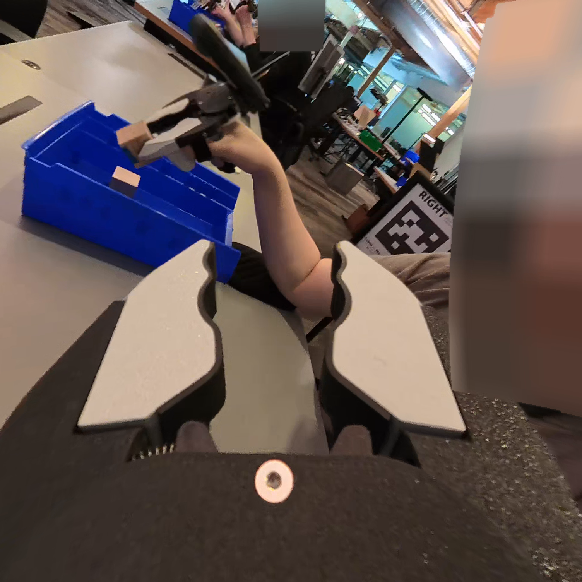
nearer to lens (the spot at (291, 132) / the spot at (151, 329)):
The spot at (151, 329).
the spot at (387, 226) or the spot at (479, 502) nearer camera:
The spot at (479, 502).
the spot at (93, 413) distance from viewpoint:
6.3 centimetres.
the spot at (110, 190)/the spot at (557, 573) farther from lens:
The spot at (110, 190).
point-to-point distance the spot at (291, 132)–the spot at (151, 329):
238.1 centimetres.
